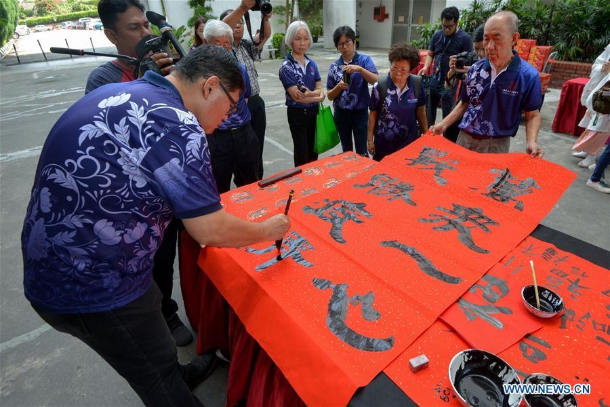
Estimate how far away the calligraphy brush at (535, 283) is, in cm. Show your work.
Edge pixels: (531, 260), (539, 306)
Physical size across the line of sight ≈ 14.7 cm
Apparent size = √((539 - 531)² + (306 - 260)²) = 47 px
Focal length ≈ 320 px
Depth = focal length × physical size / apparent size = 320 × 14.7 / 47 = 100.1 cm
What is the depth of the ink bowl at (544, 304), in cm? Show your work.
Edge pixels: (521, 291), (563, 310)
Physical size across the line of sight ≈ 14.9 cm
Apparent size = √((563 - 521)² + (310 - 291)²) = 46 px
Depth = focal length × physical size / apparent size = 320 × 14.9 / 46 = 103.7 cm
